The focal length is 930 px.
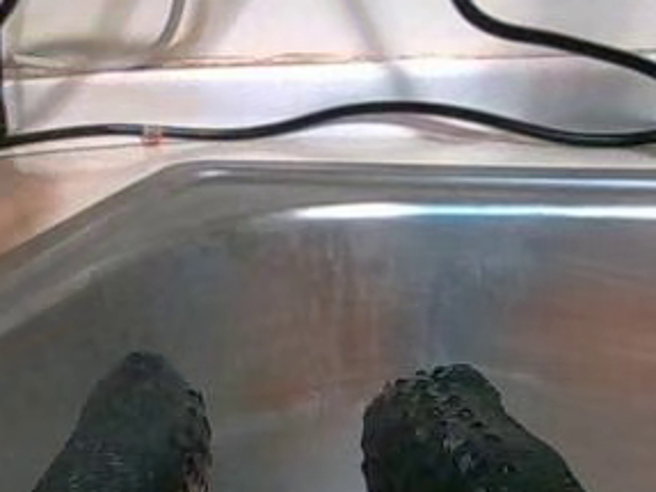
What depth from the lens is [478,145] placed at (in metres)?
0.447

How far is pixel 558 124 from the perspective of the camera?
1.449ft

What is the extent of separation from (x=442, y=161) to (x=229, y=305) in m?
0.125

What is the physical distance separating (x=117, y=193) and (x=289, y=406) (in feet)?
0.401

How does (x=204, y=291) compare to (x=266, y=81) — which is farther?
(x=266, y=81)

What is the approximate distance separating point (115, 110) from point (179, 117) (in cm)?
4.3

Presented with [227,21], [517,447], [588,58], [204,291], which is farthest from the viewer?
[227,21]

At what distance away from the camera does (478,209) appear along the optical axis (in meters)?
0.376

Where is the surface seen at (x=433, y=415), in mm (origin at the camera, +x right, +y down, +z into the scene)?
(11, 17, 94)

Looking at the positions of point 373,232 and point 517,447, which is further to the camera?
point 373,232

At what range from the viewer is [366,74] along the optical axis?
48.2 centimetres

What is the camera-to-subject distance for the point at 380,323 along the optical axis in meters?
0.386

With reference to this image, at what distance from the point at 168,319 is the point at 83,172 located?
0.444 ft

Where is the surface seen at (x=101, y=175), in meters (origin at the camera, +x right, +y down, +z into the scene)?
(-0.112, -0.035, 0.448)

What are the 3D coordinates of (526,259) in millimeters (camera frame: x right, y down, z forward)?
(77, 6, 372)

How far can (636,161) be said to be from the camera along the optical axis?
410mm

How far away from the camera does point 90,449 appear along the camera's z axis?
0.081 meters

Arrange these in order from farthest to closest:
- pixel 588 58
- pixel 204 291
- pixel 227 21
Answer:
pixel 227 21 > pixel 588 58 > pixel 204 291

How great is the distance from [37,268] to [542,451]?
0.904 ft

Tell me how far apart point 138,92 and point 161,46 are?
2.8 cm

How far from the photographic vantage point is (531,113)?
1.468ft

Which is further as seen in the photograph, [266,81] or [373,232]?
[266,81]

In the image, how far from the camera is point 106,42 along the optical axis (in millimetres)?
530
